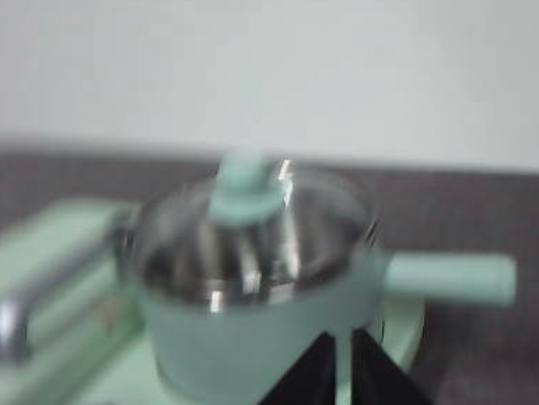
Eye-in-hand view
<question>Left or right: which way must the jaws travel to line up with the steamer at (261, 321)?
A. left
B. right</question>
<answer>A.</answer>
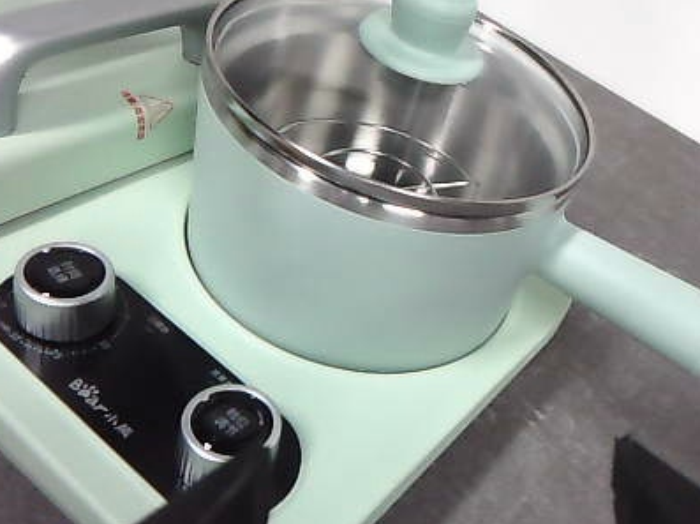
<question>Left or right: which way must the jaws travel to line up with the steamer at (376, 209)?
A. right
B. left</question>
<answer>B.</answer>
